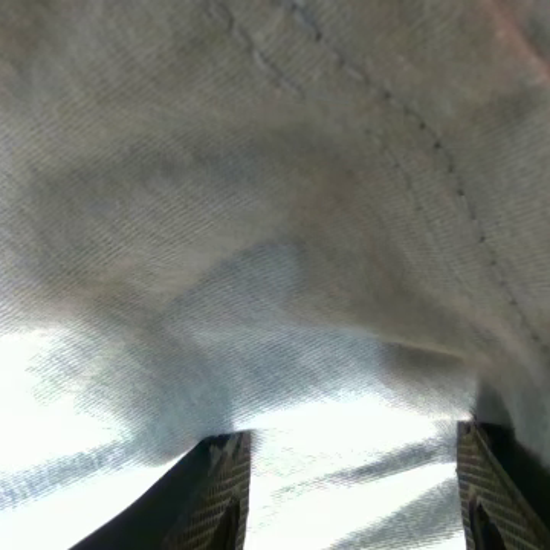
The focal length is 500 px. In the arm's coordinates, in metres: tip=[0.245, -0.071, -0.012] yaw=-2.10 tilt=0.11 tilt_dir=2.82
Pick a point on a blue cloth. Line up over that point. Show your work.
Blue cloth: pixel (248, 199)
Spot straight below the gripper: (348, 455)
Gap right in the image ≈ -0.013 m
Gap up in the image ≈ 0.052 m
Image right, in the arm's axes = (cos(yaw), sin(yaw)) = (cos(-2.10), sin(-2.10)) = (-0.505, -0.863)
Image up, in the arm's axes = (-sin(yaw), cos(yaw)) = (0.863, -0.505)
Move = gap right × image right + gap up × image up = -0.013 × (-0.505, -0.863) + 0.052 × (0.863, -0.505) = (0.051, -0.015) m
Goal = tip + move = (0.245, -0.071) + (0.051, -0.015) = (0.296, -0.086) m
Length of the move = √(0.051² + (-0.015)²) = 0.053 m
Lined up to begin with (within 0.02 m)? 0.053 ≥ 0.02, so no
